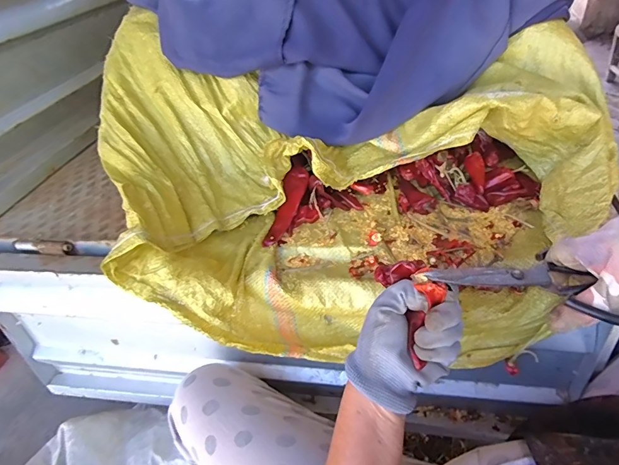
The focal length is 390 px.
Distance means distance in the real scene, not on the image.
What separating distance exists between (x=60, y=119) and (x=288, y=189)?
1.846 feet

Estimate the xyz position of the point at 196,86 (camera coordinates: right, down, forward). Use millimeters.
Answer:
(-158, -206, 567)

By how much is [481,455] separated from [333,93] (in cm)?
46.4

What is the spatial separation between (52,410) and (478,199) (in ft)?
4.468

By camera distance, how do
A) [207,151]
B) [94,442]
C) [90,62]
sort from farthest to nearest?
[90,62], [94,442], [207,151]

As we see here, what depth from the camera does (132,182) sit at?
20.06 inches

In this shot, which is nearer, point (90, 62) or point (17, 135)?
point (17, 135)

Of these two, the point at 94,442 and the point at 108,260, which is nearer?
the point at 108,260

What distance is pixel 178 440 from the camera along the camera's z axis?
543 mm

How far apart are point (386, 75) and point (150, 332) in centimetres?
56.5

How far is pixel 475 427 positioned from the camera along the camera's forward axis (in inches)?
22.91

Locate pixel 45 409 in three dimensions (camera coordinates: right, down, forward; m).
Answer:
(-0.791, 0.534, 1.245)

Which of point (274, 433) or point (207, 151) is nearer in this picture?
point (274, 433)

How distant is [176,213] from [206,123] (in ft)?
0.485

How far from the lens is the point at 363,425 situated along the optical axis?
0.317 metres

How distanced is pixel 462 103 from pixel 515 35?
19.0 cm

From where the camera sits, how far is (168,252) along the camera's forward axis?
46.3cm

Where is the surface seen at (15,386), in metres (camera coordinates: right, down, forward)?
(-0.916, 0.482, 1.303)

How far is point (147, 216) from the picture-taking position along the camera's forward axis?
1.548 feet

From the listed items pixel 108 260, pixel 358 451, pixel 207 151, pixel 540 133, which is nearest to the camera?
pixel 358 451

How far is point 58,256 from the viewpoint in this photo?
1.982 ft

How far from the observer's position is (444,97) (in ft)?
1.771

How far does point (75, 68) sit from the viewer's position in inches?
33.04
